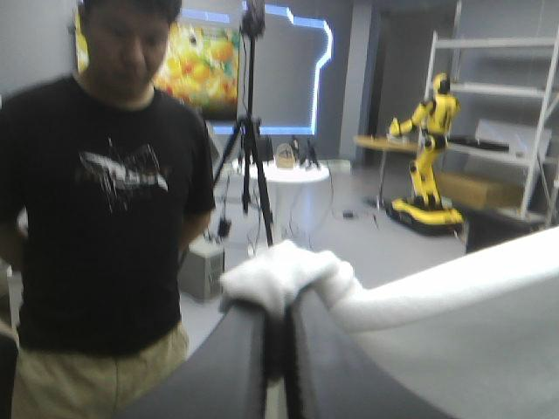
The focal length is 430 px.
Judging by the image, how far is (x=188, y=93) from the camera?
470.1 centimetres

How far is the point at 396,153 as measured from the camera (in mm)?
4969

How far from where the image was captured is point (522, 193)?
3.761 meters

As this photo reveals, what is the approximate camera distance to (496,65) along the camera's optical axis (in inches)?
160.43

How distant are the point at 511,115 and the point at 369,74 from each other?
217.0 centimetres

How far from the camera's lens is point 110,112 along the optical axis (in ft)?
2.169

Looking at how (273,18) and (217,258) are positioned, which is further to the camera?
(273,18)

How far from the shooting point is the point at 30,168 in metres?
0.607

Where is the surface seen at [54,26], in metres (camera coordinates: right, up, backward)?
(-1.891, 1.383, -3.729)

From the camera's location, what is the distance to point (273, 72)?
5126 millimetres

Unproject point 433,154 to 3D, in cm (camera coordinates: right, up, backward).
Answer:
(150.7, 31.7, -414.8)

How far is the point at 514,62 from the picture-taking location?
3929 millimetres

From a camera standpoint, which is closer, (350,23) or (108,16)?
(108,16)

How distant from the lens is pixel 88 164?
2.084 feet

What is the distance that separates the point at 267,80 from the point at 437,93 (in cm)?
193.9

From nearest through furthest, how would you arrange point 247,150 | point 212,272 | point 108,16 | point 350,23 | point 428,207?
point 108,16
point 247,150
point 212,272
point 428,207
point 350,23

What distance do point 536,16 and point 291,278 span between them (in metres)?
4.528

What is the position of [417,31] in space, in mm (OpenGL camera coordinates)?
(1646, 1817, -5052)

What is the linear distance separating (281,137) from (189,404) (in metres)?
5.320

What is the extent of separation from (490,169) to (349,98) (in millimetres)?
2241

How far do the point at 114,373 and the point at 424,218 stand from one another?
11.120 feet

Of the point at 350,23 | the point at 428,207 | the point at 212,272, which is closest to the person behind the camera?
the point at 212,272

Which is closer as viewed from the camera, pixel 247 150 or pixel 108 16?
pixel 108 16
